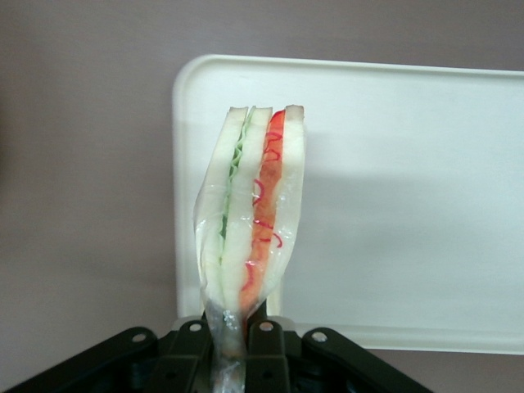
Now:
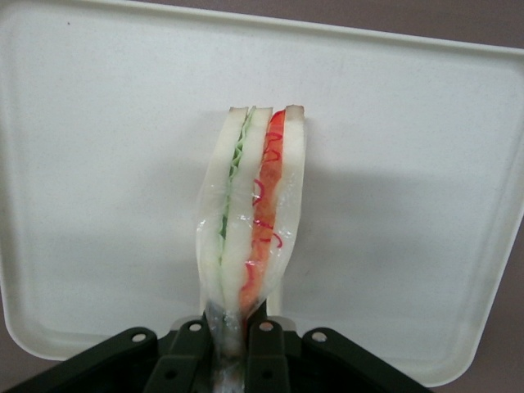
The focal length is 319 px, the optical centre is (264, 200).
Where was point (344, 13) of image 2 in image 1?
[456, 56]
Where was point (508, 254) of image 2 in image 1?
out of view
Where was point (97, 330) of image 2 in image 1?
hidden
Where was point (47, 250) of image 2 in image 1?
hidden
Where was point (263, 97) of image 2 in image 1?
[390, 123]
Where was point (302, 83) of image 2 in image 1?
[421, 111]
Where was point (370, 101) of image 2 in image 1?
[475, 122]
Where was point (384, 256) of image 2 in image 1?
[483, 246]
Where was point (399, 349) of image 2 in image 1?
[495, 324]
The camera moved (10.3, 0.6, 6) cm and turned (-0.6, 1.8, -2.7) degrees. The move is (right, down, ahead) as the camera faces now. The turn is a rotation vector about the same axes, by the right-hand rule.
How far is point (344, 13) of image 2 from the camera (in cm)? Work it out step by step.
Same point in image 1: (456, 56)
Lens distortion: small
With the camera's turn undone = (456, 56) rotated by (0.6, -1.8, 2.7) degrees = (450, 64)
Shift in x = 450 - 344 = 106 px
Pixels from centre = 450 - 264 = 186 px
Depth = (focal length * move right - pixels from centre * move ahead) / shift = (319 * 10.3 - 186 * 6) / 106 = (3285.7 - 1116) / 106 = 2169.7 / 106 = 20.5 cm
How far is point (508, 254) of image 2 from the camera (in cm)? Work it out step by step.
Same point in image 1: out of view, so can't triangulate
Depth by eye ~ 24.2 cm
